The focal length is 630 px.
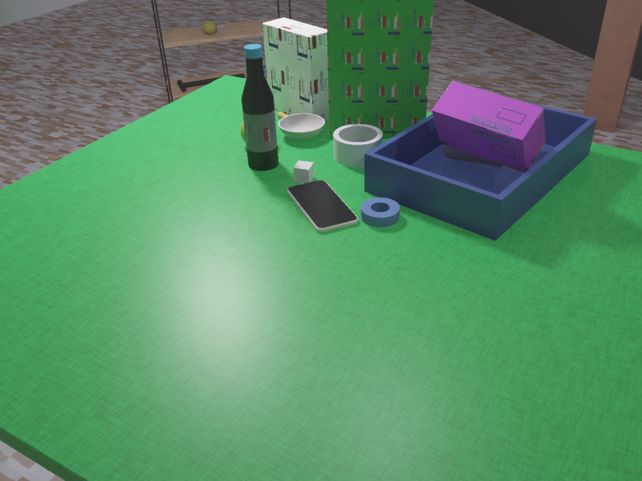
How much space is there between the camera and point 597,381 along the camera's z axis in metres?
0.747

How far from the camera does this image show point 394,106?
1.277 meters

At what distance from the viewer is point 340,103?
127.9cm

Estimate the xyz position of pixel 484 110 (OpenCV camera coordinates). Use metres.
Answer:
(0.272, -0.218, 1.052)

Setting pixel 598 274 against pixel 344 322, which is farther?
pixel 598 274

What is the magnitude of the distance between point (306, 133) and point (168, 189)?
30.8cm

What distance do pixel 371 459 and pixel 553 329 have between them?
0.316m

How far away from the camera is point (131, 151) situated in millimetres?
1304

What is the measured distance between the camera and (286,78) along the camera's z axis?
1.384 meters

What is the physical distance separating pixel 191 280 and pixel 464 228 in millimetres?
441

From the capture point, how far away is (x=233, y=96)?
5.066ft

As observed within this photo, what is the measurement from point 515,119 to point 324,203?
0.343m

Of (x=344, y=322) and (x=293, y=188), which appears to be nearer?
(x=344, y=322)

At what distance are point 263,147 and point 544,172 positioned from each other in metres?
0.504

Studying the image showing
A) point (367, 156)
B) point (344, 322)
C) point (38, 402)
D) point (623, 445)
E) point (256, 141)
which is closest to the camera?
point (623, 445)

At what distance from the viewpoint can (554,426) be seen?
0.694 meters

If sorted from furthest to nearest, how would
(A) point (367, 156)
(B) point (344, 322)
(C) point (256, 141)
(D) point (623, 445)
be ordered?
(C) point (256, 141)
(A) point (367, 156)
(B) point (344, 322)
(D) point (623, 445)

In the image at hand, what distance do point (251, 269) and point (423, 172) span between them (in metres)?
0.323

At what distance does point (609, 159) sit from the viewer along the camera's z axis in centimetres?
120.9

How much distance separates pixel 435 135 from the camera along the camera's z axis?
49.11 inches

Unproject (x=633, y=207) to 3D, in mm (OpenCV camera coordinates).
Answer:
(528, -56, 1065)

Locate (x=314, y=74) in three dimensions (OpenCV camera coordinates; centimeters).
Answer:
(-1.4, -34.9, 132.3)
